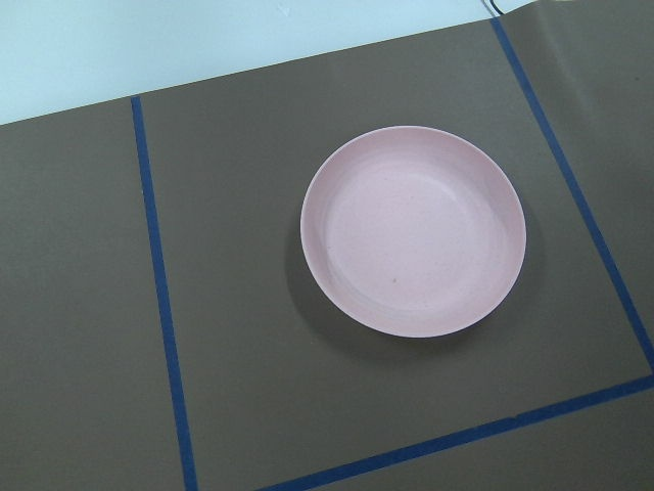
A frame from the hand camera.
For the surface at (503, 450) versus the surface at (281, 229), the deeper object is the surface at (281, 229).
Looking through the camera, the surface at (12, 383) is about 408 mm away.
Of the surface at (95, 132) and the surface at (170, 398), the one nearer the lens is the surface at (170, 398).
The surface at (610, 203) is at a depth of 454 mm.
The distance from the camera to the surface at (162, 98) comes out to 494 mm.
